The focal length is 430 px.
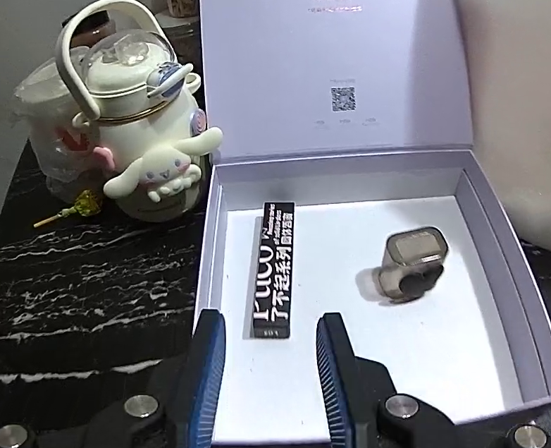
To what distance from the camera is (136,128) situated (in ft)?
0.996

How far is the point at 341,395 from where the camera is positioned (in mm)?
85

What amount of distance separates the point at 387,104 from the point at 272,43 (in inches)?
4.19

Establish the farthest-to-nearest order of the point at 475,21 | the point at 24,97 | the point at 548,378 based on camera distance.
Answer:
1. the point at 24,97
2. the point at 475,21
3. the point at 548,378

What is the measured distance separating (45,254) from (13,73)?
0.299m

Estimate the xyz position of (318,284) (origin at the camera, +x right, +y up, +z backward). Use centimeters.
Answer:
(3.3, -4.7, -32.9)

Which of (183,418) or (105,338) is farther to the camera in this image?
(105,338)

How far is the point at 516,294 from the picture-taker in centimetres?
27.2

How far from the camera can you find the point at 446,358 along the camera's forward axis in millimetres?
279

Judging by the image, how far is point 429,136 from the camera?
1.110 ft

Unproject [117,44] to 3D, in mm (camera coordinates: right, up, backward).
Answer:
(-117, 133, -286)

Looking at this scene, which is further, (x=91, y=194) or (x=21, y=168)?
(x=21, y=168)

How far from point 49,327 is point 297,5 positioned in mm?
337

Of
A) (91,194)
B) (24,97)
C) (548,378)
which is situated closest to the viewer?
(548,378)

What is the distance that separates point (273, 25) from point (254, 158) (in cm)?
11.1

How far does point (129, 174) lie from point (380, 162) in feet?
0.659

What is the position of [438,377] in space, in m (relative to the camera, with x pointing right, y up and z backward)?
(0.113, -0.106, -0.271)

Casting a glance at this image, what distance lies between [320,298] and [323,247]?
48mm

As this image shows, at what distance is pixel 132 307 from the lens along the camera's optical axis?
0.331 m

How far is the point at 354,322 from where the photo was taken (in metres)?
0.305

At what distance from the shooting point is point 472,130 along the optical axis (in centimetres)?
33.6

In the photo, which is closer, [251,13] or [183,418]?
[183,418]

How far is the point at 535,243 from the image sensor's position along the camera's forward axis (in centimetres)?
33.6
